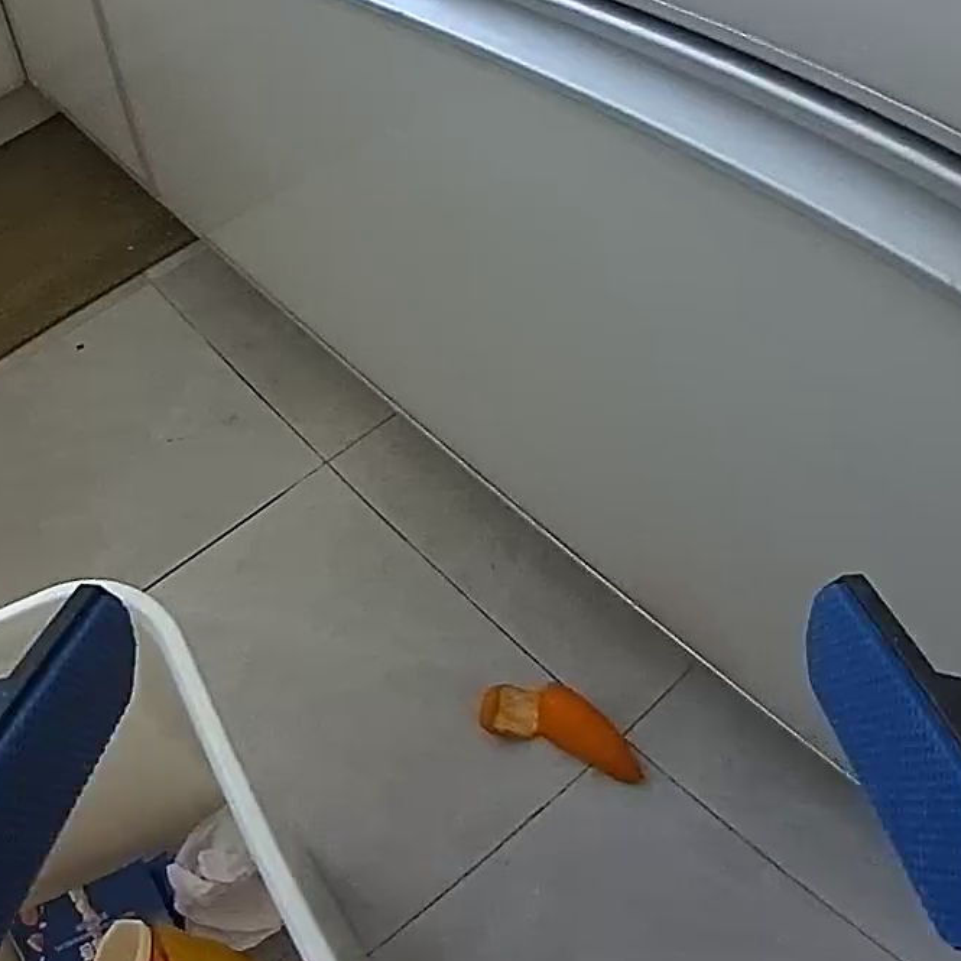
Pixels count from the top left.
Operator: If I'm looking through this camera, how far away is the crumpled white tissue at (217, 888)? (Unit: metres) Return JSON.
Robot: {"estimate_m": 0.362}
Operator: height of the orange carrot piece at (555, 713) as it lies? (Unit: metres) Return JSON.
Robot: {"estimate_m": 0.021}
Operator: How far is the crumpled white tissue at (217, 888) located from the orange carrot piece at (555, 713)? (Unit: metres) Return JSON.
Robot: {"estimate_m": 0.227}
